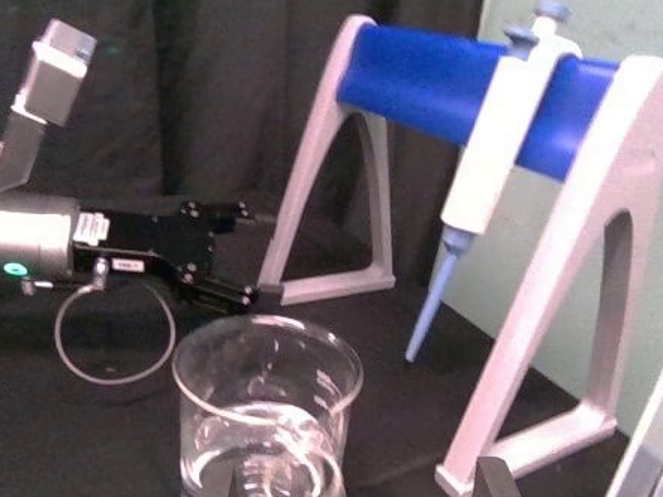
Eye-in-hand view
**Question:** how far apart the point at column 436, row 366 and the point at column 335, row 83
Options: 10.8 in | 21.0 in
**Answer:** 10.8 in

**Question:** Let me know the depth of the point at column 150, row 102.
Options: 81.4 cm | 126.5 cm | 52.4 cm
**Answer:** 81.4 cm

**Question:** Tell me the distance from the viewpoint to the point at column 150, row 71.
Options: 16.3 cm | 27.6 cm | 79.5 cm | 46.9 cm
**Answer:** 79.5 cm

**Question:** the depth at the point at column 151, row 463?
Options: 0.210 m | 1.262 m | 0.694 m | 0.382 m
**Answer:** 0.382 m

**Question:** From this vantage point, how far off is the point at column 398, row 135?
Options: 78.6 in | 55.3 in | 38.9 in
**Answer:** 38.9 in

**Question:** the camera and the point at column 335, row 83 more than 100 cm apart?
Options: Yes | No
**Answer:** No

